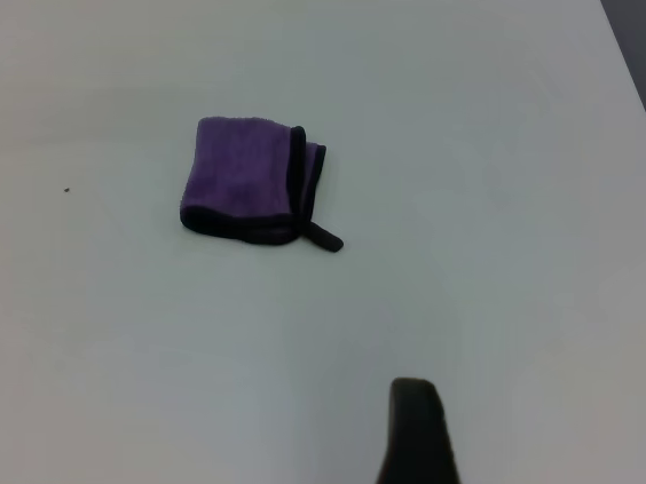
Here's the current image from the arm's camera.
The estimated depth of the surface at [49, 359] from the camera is 50.9cm.
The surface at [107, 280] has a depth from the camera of 54.5cm.
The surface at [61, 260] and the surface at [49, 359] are 8.5cm apart.
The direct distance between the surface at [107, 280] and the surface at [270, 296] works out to 13.0cm.
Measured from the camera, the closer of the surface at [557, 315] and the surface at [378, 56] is the surface at [557, 315].
